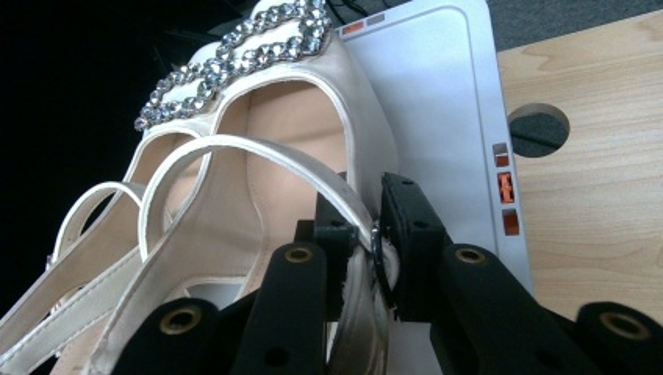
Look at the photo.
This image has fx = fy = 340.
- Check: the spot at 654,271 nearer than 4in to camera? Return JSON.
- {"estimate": false}
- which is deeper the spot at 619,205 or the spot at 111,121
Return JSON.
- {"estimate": "spot at 111,121"}
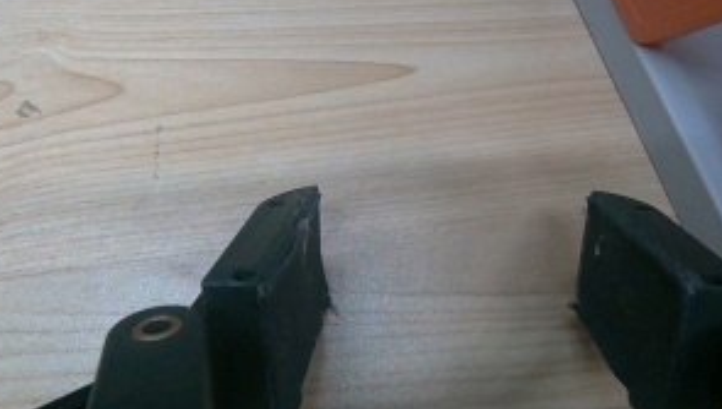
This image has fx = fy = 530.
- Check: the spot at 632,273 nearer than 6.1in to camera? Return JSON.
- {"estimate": true}
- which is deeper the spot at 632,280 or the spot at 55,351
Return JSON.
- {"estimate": "spot at 55,351"}
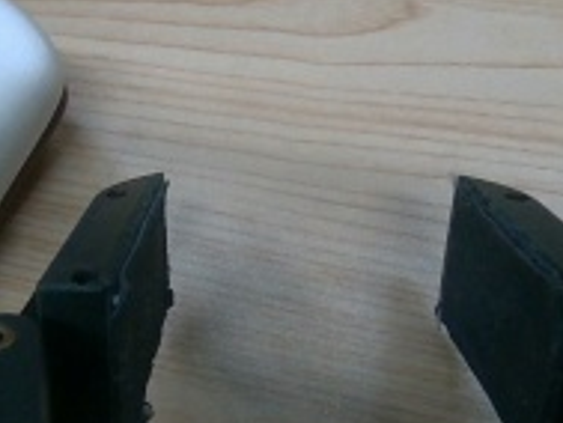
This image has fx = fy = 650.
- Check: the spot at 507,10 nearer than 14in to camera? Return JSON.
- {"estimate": true}
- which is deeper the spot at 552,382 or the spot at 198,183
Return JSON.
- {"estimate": "spot at 198,183"}
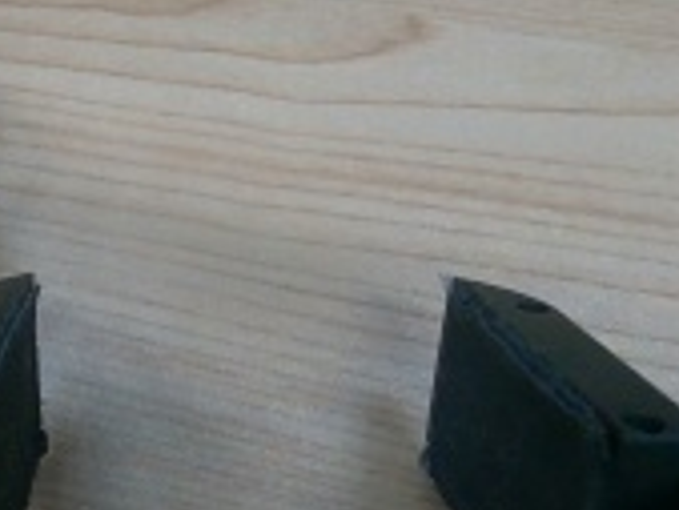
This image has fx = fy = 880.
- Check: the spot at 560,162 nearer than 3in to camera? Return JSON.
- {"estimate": false}
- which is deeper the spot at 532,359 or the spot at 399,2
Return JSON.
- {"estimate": "spot at 399,2"}
